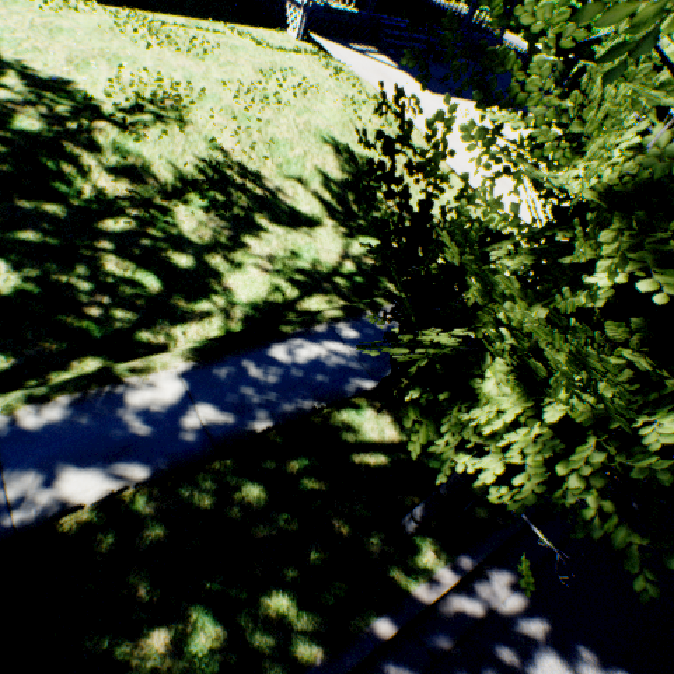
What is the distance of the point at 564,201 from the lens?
2855 millimetres

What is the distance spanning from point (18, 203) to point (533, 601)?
772 centimetres

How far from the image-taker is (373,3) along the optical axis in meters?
14.7

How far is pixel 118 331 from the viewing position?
16.7 ft

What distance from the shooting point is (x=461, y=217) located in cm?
237

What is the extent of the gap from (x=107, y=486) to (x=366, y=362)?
3376mm

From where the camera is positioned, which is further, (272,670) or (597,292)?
(272,670)

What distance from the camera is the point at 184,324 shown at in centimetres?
550

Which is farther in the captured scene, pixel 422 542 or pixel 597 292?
pixel 422 542

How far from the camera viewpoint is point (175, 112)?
787 centimetres

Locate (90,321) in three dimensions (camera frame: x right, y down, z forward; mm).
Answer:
(-2937, -190, 5048)

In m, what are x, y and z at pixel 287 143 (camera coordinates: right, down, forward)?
(-1.00, -3.81, 8.68)

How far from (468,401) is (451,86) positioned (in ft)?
52.4

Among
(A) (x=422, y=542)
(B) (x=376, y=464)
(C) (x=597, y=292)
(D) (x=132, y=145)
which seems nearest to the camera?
(C) (x=597, y=292)

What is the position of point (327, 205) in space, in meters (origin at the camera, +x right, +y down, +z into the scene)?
(-0.23, -2.49, 8.39)

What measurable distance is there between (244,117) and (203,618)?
329 inches

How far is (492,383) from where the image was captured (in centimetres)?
243

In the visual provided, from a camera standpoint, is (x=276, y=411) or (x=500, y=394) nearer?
(x=500, y=394)

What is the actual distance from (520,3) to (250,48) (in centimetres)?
1120

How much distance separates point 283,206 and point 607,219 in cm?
670

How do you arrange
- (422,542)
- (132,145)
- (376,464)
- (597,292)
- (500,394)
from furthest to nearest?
1. (132,145)
2. (376,464)
3. (422,542)
4. (500,394)
5. (597,292)

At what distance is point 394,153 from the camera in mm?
2054

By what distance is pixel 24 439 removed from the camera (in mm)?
3845
